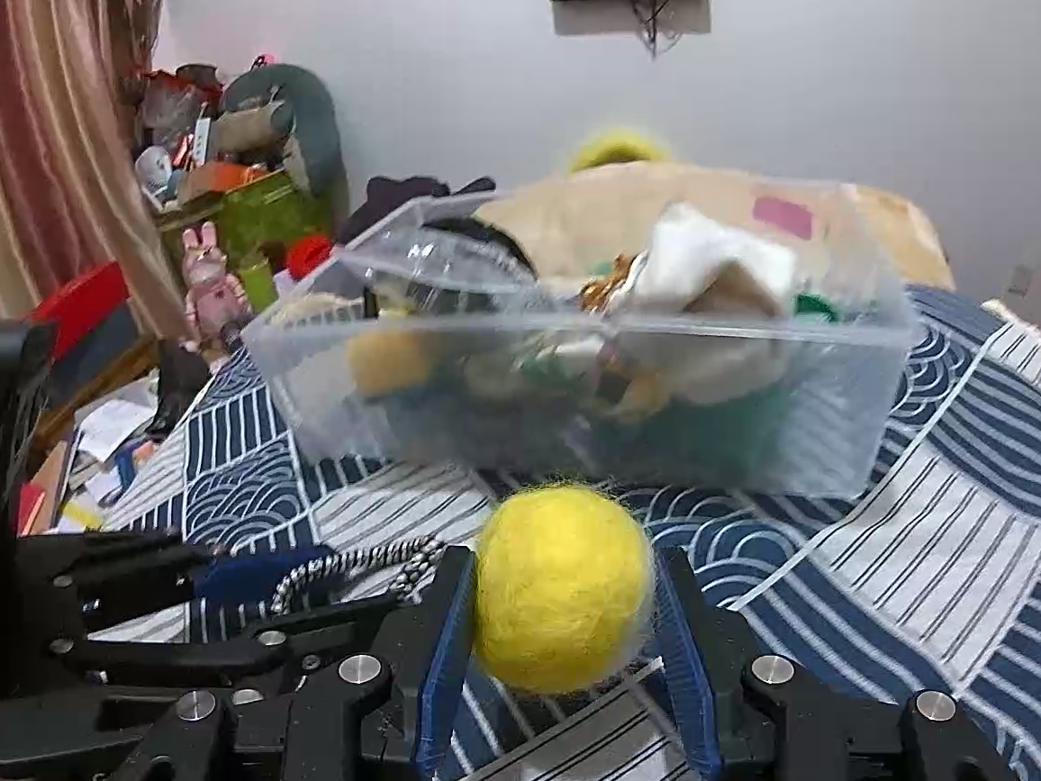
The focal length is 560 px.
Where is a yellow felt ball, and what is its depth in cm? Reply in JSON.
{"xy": [563, 586], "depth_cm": 10.2}
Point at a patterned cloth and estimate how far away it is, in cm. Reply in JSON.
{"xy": [982, 510], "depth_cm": 15.9}
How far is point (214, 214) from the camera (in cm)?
126.7
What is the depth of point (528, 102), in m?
1.369
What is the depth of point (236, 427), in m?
0.299
